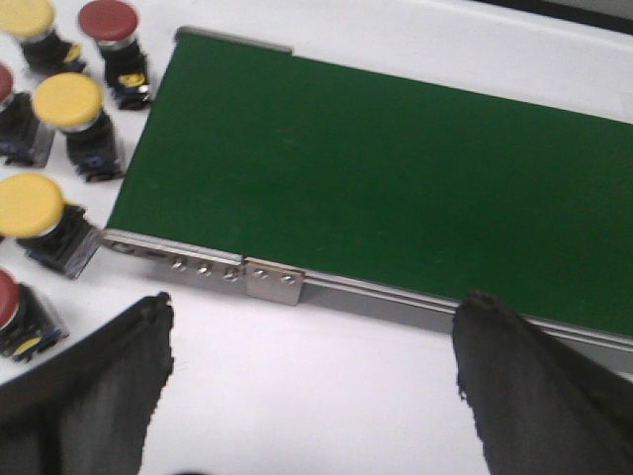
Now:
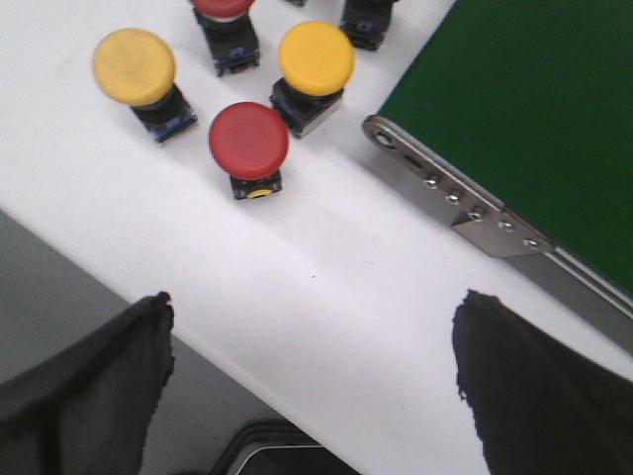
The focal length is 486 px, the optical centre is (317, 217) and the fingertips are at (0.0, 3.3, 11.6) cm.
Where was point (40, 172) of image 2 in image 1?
out of view
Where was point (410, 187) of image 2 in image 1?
[194, 277]
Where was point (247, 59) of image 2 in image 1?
out of view
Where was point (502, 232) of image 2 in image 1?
[263, 279]
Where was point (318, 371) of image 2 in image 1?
out of view
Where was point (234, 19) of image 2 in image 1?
out of view
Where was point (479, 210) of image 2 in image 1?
[230, 271]
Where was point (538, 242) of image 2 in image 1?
[290, 275]
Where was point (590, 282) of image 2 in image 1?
[351, 288]
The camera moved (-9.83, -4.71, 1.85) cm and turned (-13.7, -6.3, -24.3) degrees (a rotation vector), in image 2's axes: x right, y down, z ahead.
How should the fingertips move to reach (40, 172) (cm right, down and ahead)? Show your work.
Same point in image 1: out of view, so can't triangulate
Depth by eye ≈ 29.1 cm
Right of the camera ≈ -16.4 cm
Down from the camera ≈ -2.6 cm
From the fingertips = (right, down, depth) - fingertips = (-16.4, -2.6, 29.1) - (0.0, 3.3, 11.6) = (-16.4, -5.9, 17.5) cm
Would the fingertips close on that exact spot? no
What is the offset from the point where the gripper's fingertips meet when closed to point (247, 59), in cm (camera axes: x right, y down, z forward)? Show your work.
Same point in image 1: out of view, so can't triangulate
Depth by eye ≈ 29.8 cm
Right of the camera = (x - centre x) · depth / focal length = (247 - 317) · 29.8 / 486 = -4.3 cm
Down from the camera = (y - centre y) · depth / focal length = (59 - 217) · 29.8 / 486 = -9.7 cm
From the fingertips = (right, down, depth) - fingertips = (-4.3, -9.7, 29.8) - (0.0, 3.3, 11.6) = (-4.3, -13.0, 18.2) cm
Would the fingertips close on that exact spot? no
